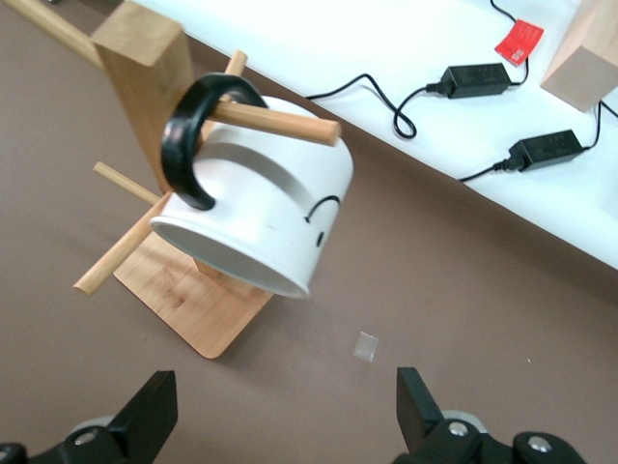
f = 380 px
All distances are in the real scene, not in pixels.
Euclidean distance the spot at 130,21 to the spot at 543,359: 555mm.
the spot at 448,36 camera distance: 681mm.
the spot at 420,240 range from camera: 512mm.
estimated 3D distance, the spot at 420,240 to the spot at 448,36: 422mm.
depth reading for the spot at 130,21: 143mm.
the spot at 543,359 distance from viewpoint: 480mm.
